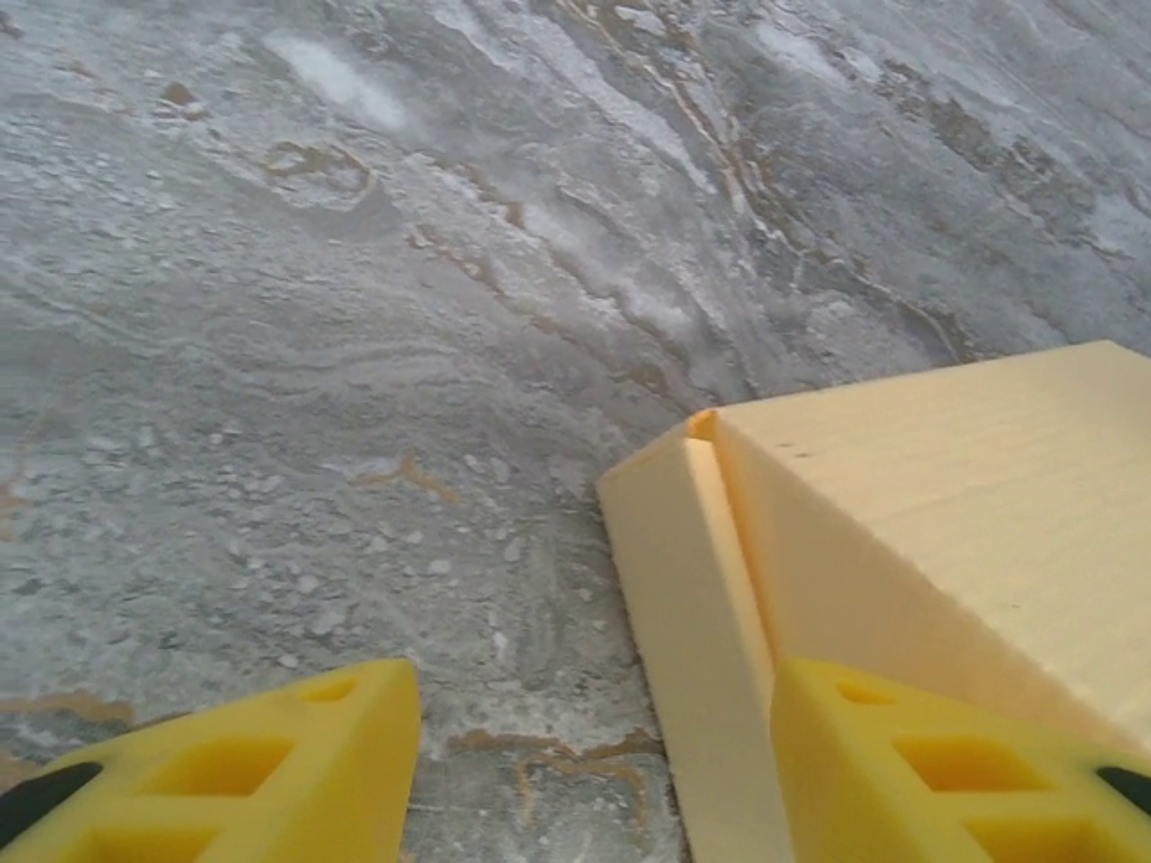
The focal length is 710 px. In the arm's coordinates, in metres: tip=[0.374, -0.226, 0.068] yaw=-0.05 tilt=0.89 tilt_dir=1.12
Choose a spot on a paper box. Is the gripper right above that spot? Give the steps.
Paper box: pixel (936, 522)
Spot straight below the gripper: (480, 696)
Offset right in the image ≈ 0.048 m
Offset up in the image ≈ 0.024 m
Image right, in the arm's axes = (cos(yaw), sin(yaw)) = (cos(-0.05), sin(-0.05)) = (0.999, -0.050)
Image up, in the arm's axes = (-sin(yaw), cos(yaw)) = (0.050, 0.999)
Move = offset right × image right + offset up × image up = 0.048 × (0.999, -0.050) + 0.024 × (0.050, 0.999) = (0.049, 0.022) m
Goal = tip + move = (0.374, -0.226) + (0.049, 0.022) = (0.423, -0.204) m
Length of the move = √(0.049² + 0.022²) = 0.054 m
Lined up (within 0.02 m)? 0.054 ≥ 0.02, so no
